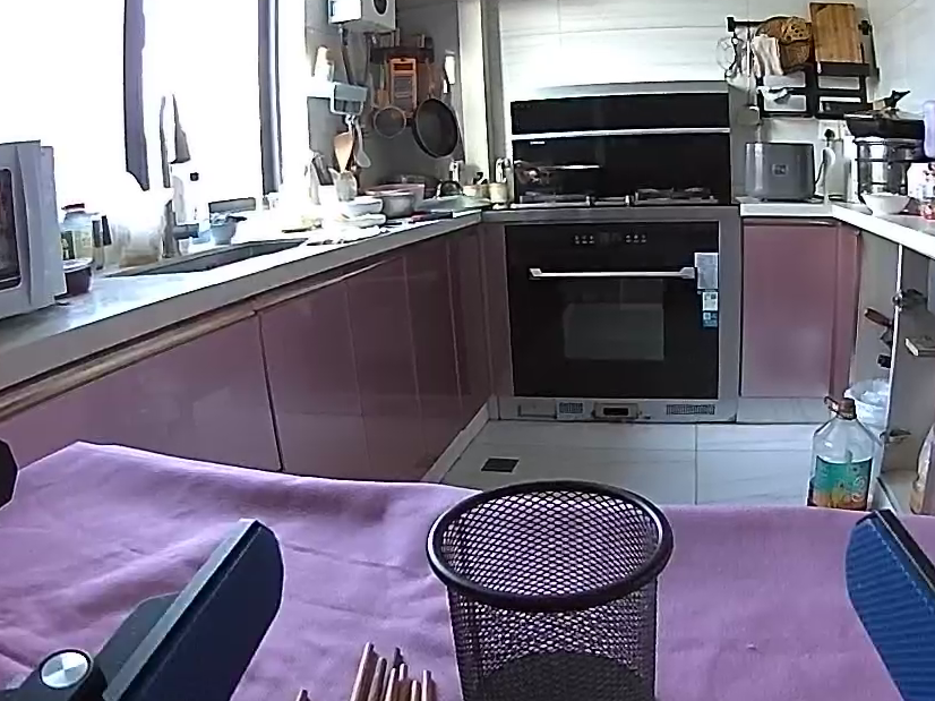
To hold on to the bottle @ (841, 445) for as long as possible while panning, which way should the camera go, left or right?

right

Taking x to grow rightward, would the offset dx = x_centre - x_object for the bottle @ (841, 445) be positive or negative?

negative

